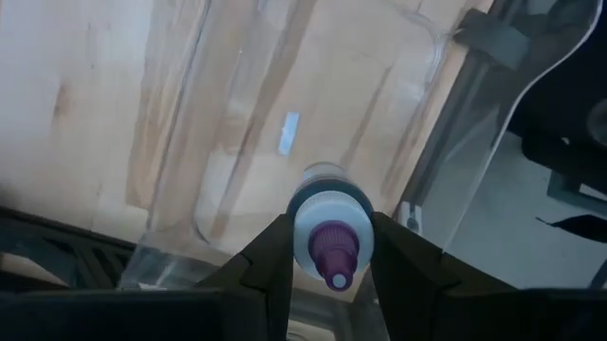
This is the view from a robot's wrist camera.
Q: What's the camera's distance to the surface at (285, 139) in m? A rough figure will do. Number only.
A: 0.24
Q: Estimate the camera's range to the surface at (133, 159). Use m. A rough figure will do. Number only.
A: 0.24
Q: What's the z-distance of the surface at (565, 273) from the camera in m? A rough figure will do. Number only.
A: 1.31
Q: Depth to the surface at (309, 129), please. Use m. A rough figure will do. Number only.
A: 0.24
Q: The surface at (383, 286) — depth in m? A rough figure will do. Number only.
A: 0.09
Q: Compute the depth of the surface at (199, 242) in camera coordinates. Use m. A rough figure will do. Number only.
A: 0.26
